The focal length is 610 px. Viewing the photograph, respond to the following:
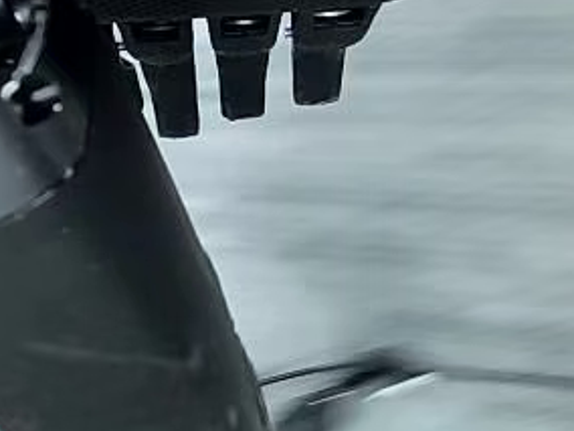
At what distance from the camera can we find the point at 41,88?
0.055 metres

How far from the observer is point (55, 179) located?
5.4 centimetres

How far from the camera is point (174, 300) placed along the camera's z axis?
0.068 meters

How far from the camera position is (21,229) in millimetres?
53

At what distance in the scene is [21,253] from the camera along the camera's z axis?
5.4 centimetres

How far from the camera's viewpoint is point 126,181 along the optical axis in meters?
0.060

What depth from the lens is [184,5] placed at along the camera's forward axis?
0.239 ft

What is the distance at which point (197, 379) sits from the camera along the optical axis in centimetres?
7.4
